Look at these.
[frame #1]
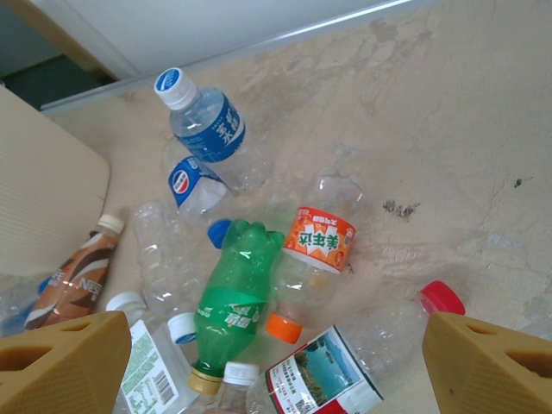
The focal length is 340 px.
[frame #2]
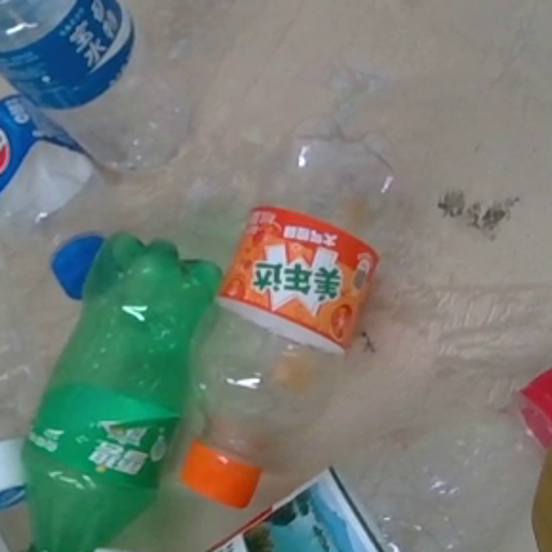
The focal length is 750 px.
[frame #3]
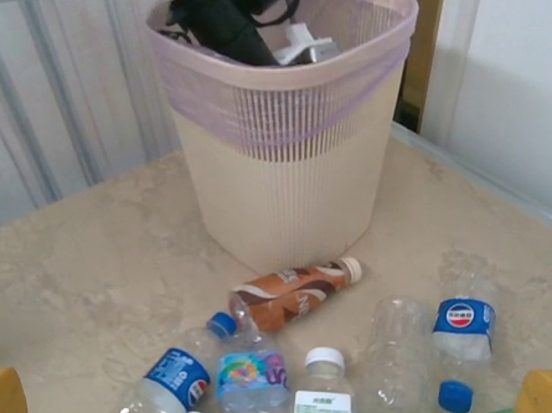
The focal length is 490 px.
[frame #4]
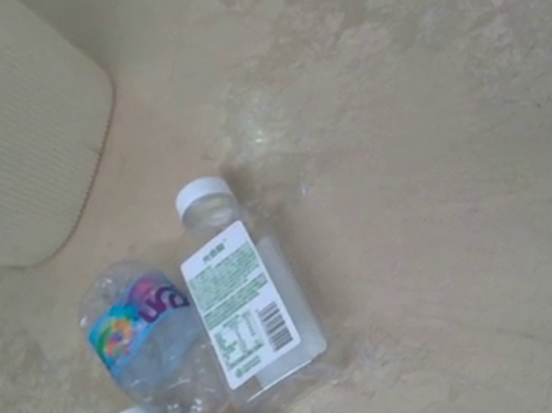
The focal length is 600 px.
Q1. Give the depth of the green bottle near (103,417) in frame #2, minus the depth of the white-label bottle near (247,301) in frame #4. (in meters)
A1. -0.055 m.

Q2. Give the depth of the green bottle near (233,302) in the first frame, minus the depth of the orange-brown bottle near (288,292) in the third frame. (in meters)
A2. -0.242 m.

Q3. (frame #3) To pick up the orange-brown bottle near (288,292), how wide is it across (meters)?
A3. 0.053 m.

